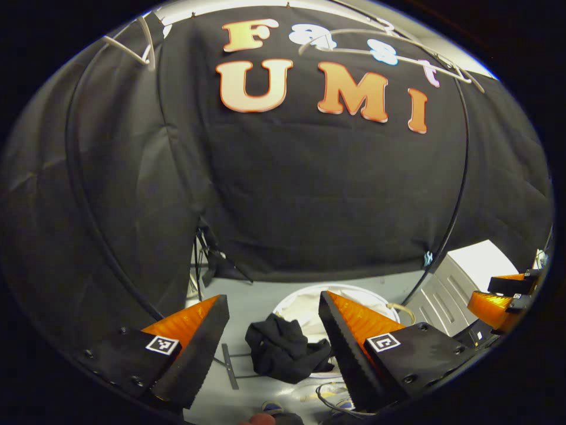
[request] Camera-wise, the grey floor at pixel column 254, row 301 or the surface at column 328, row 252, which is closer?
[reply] Closer: the grey floor at pixel column 254, row 301
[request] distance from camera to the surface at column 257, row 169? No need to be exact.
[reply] The camera is 83 cm from the surface at column 257, row 169.
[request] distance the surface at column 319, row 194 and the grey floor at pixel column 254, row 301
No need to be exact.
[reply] Just about 75 cm.
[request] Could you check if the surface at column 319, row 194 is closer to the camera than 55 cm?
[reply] no
